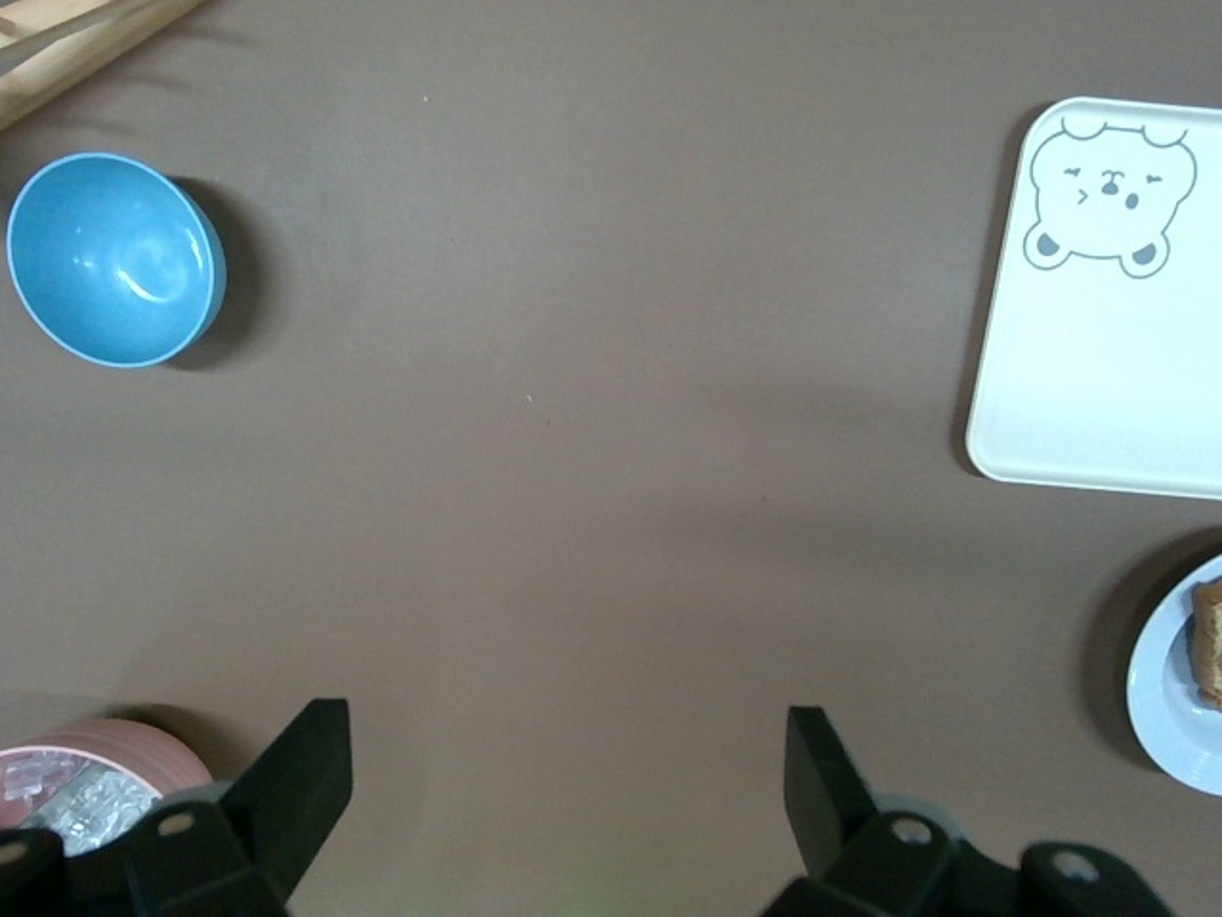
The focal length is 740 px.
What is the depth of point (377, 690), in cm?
60.3
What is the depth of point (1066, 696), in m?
0.602
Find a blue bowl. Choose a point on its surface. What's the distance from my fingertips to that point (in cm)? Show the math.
Where the fingertips would meet: pixel (570, 746), depth ≈ 16.4 cm
Blue bowl: pixel (117, 258), depth ≈ 51.3 cm
Forward = object depth - fingertip depth = 51.3 - 16.4 = 34.9 cm
Right of the fingertips ≈ -33.9 cm
Down from the fingertips ≈ -20.8 cm
Total distance = √(forward² + right² + down²) = √(34.9² + (-33.9)² + (-20.8)²) = 52.9 cm
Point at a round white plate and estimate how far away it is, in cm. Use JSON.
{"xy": [1177, 726], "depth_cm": 58.5}
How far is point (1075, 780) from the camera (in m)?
0.619
